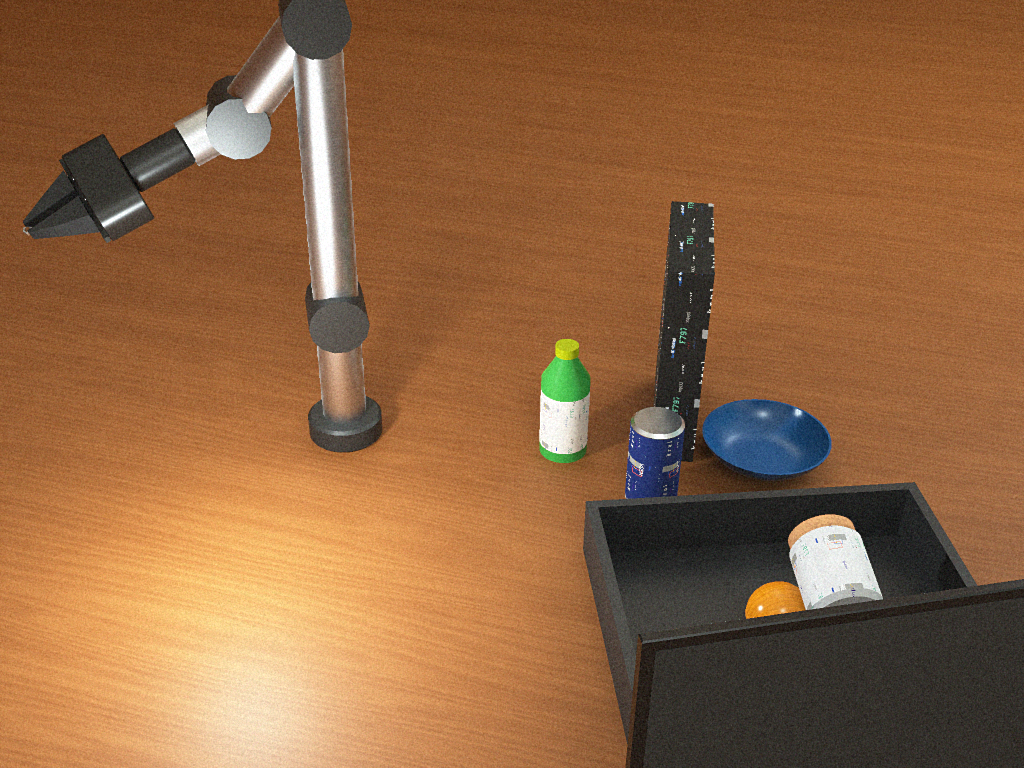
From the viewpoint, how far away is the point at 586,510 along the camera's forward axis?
1422 millimetres

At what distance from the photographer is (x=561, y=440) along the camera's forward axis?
5.206 ft

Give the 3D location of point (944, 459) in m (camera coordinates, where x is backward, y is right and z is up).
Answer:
(-1.623, 0.578, -0.101)

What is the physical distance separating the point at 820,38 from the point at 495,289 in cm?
154.0

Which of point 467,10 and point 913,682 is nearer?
point 913,682

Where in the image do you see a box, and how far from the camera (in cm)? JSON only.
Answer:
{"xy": [685, 314], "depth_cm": 148.9}

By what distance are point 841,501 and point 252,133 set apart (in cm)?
82.2

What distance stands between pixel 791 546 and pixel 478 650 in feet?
1.179

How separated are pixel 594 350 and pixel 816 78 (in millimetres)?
1336

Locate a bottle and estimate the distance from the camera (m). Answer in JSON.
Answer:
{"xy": [564, 405], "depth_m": 1.555}

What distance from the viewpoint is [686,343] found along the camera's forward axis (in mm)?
1511

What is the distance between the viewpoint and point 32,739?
122.0 centimetres

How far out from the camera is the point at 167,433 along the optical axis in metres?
1.652

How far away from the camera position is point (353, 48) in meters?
2.980

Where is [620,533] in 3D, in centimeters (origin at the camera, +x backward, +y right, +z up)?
(-144.1, 12.9, -17.7)

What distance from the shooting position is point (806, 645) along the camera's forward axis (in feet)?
2.487

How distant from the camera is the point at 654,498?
1.430m

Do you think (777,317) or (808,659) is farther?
(777,317)
